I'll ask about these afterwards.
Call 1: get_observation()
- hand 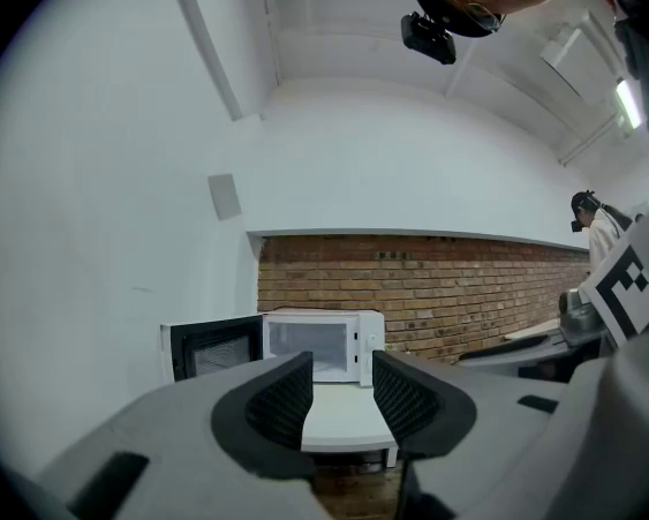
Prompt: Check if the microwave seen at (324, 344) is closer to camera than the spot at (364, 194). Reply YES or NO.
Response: YES

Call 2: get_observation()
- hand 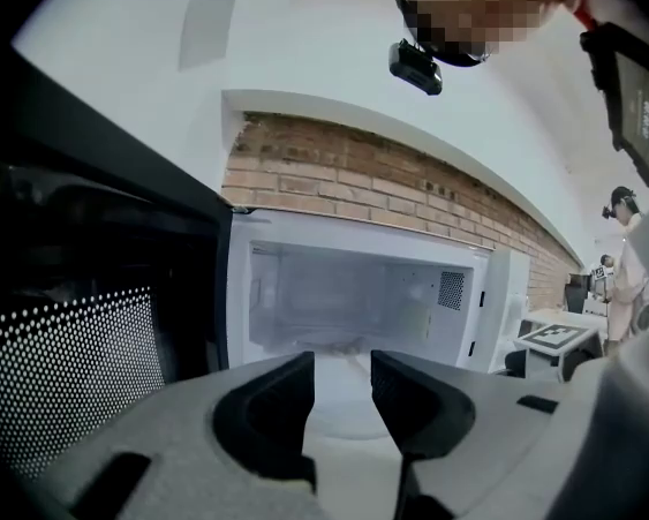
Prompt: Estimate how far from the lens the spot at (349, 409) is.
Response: Somewhere near 173 mm.

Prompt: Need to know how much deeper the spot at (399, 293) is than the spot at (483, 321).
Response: The spot at (399, 293) sits 183 mm further back.

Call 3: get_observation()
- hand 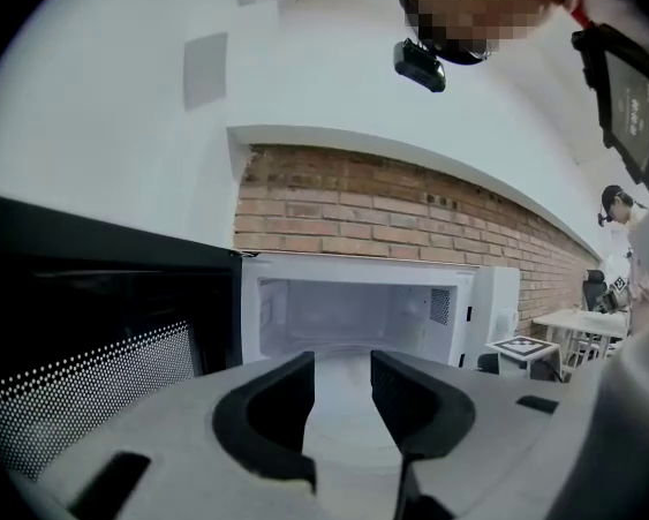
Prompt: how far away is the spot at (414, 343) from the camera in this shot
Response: Its depth is about 300 mm.

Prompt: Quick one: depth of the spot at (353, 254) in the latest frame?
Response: Approximately 579 mm.

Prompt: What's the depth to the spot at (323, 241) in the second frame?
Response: Looks like 159 mm.

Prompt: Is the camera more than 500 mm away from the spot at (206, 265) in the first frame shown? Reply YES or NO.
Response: YES

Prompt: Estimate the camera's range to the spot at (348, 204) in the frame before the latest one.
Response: Maybe 542 mm.

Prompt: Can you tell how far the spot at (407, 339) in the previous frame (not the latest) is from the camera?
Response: Roughly 307 mm from the viewpoint.

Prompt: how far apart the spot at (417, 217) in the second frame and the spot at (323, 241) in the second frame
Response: Around 567 mm.

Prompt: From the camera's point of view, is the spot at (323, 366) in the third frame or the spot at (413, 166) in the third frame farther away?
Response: The spot at (413, 166) in the third frame is the more distant one.

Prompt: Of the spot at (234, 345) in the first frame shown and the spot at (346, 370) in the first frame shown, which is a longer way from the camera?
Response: The spot at (346, 370) in the first frame shown, it's more distant.

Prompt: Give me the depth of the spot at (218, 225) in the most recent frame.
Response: About 482 mm.

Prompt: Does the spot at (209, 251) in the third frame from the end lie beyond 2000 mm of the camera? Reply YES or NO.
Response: NO

